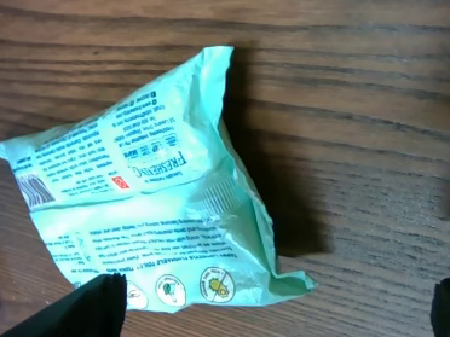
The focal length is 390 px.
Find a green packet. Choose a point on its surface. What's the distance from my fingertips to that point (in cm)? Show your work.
Where the fingertips would meet: at (280, 296), depth: about 9.5 cm
Green packet: at (140, 192), depth: about 12.1 cm
Forward = object depth - fingertip depth = 12.1 - 9.5 = 2.6 cm
Right of the fingertips: about -4.3 cm
Down from the fingertips: about -2.3 cm
Straight-line distance = sqrt(forward^2 + right^2 + down^2) = sqrt(2.6^2 + (-4.3)^2 + (-2.3)^2) = 5.5 cm
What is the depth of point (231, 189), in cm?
11.1
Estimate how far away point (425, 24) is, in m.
0.094
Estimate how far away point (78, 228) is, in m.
0.142
